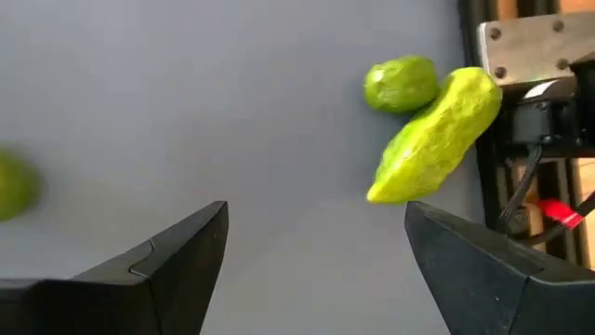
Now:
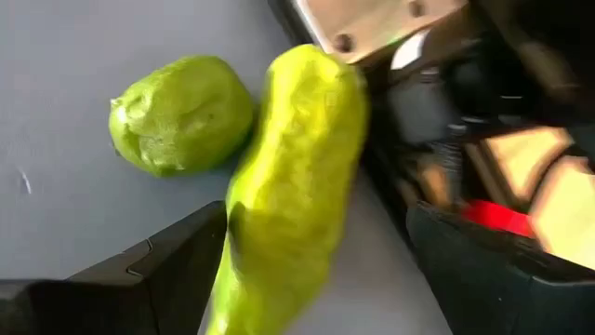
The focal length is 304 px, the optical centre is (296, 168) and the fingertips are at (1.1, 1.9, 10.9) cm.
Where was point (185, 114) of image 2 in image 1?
[408, 83]
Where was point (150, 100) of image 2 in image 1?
[398, 71]
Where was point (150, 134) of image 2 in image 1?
[390, 85]
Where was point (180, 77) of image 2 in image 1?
[413, 66]
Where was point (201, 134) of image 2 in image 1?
[410, 94]
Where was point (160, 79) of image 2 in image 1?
[405, 63]
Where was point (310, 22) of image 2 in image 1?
[484, 55]
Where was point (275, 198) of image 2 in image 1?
[434, 136]
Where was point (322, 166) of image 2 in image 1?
[462, 131]
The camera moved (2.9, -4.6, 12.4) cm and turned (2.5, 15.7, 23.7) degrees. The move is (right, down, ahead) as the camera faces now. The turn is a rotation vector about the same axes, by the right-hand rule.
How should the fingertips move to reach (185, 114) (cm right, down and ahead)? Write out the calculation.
Match in image 1: (408, 83)
Lens distortion: small
With the camera's turn undone = (408, 83) rotated by (-2.5, -15.7, -23.7) degrees = (284, 81)
Parallax in x = 284 - 185 = 99 px
Pixels from centre = 284 - 296 = -12 px
Depth = (focal length * move right - pixels from centre * move ahead) / parallax = (304 * 2.9 - (-12) * 12.4) / 99 = (881.6 - (-148.8)) / 99 = 1030.4 / 99 = 10.4 cm
Right of the camera = (x - centre x) * depth / focal length = (185 - 296) * 10.4 / 304 = -3.8 cm
Down from the camera = (y - centre y) * depth / focal length = (114 - 168) * 10.4 / 304 = -1.8 cm
Offset = (right, down, depth) - fingertips = (-3.8, -1.8, 10.4) - (1.1, 1.9, 10.9) = (-4.9, -3.7, -0.5) cm
Between the fingers? no
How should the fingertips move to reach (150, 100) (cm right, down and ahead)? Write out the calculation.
Match in image 1: (398, 71)
Lens distortion: small
With the camera's turn undone = (398, 71) rotated by (-2.5, -15.7, -23.7) degrees = (271, 74)
Parallax in x = 271 - 150 = 121 px
Pixels from centre = 271 - 296 = -25 px
Depth = (focal length * move right - pixels from centre * move ahead) / parallax = (304 * 2.9 - (-25) * 12.4) / 121 = (881.6 - (-310)) / 121 = 1191.6 / 121 = 9.8 cm
Right of the camera = (x - centre x) * depth / focal length = (150 - 296) * 9.8 / 304 = -4.7 cm
Down from the camera = (y - centre y) * depth / focal length = (100 - 168) * 9.8 / 304 = -2.2 cm
Offset = (right, down, depth) - fingertips = (-4.7, -2.2, 9.8) - (1.1, 1.9, 10.9) = (-5.8, -4.1, -1.1) cm
Between the fingers? no
